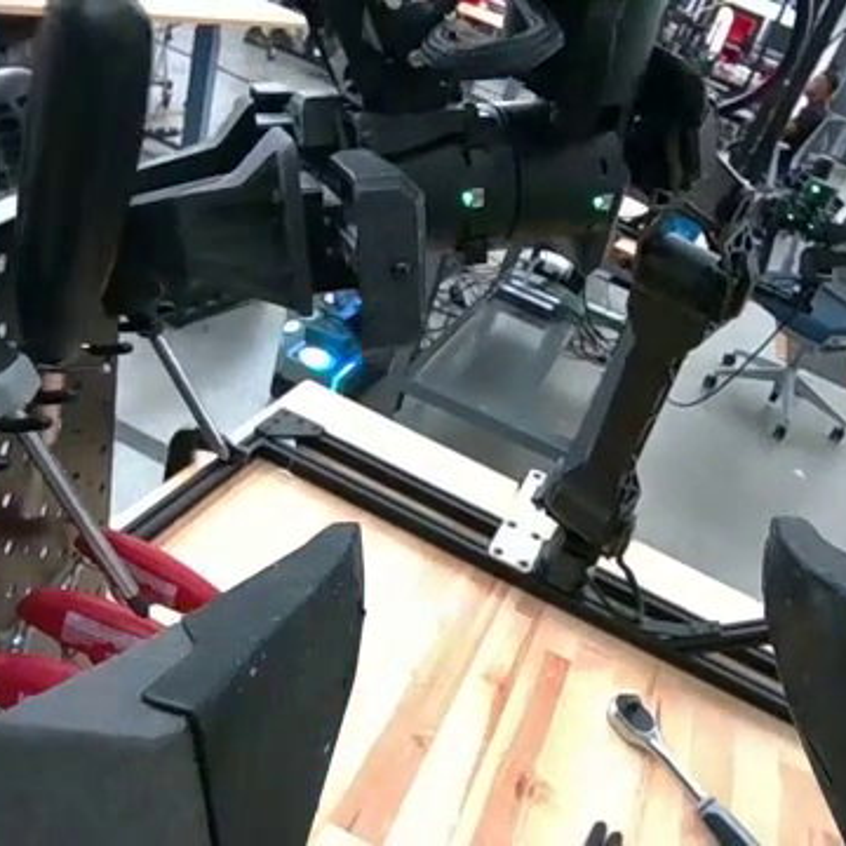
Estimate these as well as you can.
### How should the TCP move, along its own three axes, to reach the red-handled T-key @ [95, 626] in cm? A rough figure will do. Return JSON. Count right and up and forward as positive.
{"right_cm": -18, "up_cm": -13, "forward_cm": 17}

